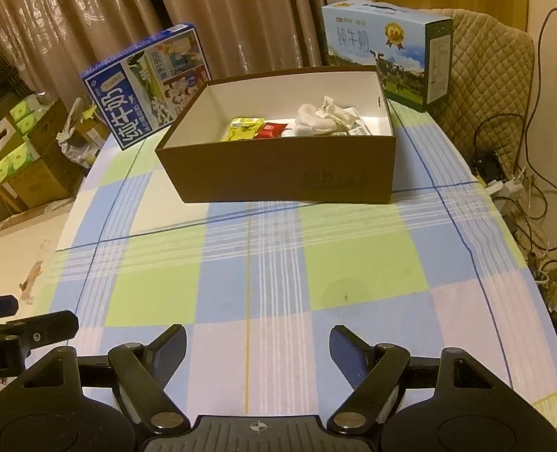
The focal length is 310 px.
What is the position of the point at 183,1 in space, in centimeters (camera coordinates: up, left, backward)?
(114.8, 44.4, -121.0)

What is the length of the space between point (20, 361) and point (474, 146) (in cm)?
107.7

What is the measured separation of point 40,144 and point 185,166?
1.048m

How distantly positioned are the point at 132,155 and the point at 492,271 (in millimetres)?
753

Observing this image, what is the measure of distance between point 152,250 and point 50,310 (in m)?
0.226

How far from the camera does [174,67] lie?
2.094 feet

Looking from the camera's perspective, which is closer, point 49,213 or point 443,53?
point 443,53

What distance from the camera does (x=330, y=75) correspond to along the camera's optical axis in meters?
0.538

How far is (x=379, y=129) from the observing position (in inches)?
21.65

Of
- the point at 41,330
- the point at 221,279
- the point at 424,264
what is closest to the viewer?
the point at 41,330

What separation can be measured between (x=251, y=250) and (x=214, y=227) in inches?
3.25

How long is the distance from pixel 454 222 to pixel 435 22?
394mm

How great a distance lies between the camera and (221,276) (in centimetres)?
41.1

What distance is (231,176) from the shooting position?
455mm

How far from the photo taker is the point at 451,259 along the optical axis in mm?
363

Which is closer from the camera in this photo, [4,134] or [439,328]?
[439,328]

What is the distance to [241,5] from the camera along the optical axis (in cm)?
127.4

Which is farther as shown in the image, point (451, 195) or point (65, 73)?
point (65, 73)

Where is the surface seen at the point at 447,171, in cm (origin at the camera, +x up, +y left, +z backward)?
(9.7, -28.5, -46.7)

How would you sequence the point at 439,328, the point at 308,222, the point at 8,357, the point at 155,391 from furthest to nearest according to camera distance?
1. the point at 308,222
2. the point at 439,328
3. the point at 8,357
4. the point at 155,391

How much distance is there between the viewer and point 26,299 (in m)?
0.812

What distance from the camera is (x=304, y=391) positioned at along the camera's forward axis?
0.955 feet

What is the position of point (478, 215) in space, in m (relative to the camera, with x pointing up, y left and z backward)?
(0.023, -0.300, -0.398)
